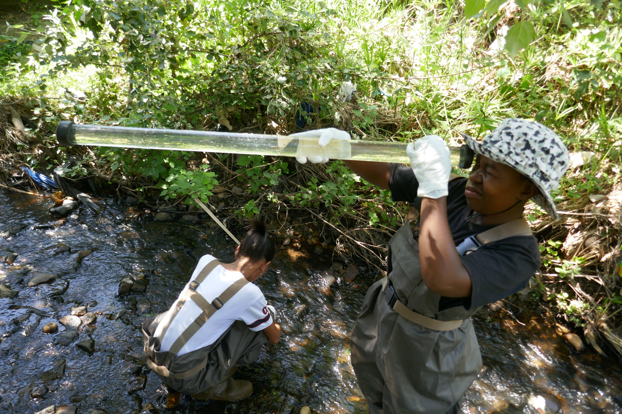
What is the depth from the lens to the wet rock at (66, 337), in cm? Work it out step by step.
Edges: (54, 343), (77, 331)
Physical size across the line of sight: about 17.2 cm
Apparent size = sqrt((77 - 54)^2 + (343 - 331)^2) = 26 px
Focal length: about 370 px
Distance from the camera = focal length * physical size / apparent size = 370 * 17.2 / 26 = 244.8 cm
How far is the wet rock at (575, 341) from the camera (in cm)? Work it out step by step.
Edges: (567, 333), (582, 349)
Physical size across the line of sight: about 18.3 cm
Apparent size = sqrt((582 - 567)^2 + (349 - 333)^2) = 22 px
Distance from the camera = focal length * physical size / apparent size = 370 * 18.3 / 22 = 307.8 cm
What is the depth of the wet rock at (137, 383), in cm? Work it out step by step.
Edges: (127, 385), (145, 385)
Physical size across the line of sight: about 10.9 cm
Apparent size = 145 - 127 = 18 px
Distance from the camera = focal length * physical size / apparent size = 370 * 10.9 / 18 = 224.1 cm
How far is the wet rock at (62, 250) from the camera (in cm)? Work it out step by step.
Edges: (53, 251), (70, 248)
Physical size across the line of sight: about 16.0 cm
Apparent size = sqrt((70 - 53)^2 + (251 - 248)^2) = 17 px
Distance from the camera = focal length * physical size / apparent size = 370 * 16.0 / 17 = 348.2 cm
